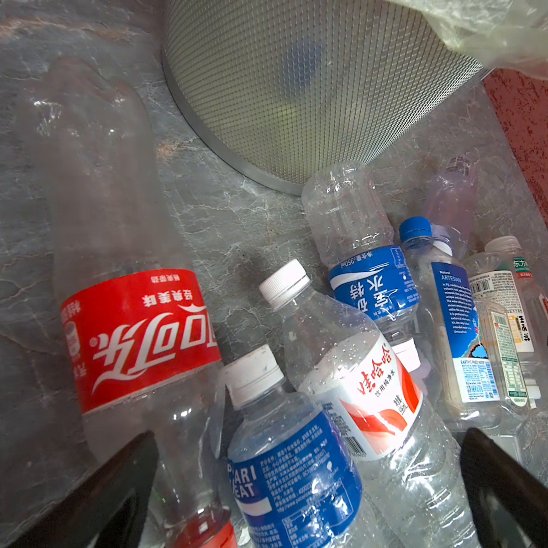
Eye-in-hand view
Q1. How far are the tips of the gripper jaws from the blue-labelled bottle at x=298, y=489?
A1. The gap is 0.064 m.

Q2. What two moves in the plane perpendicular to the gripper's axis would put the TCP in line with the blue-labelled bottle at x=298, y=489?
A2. Move 0.004 m to the left and 0.059 m down.

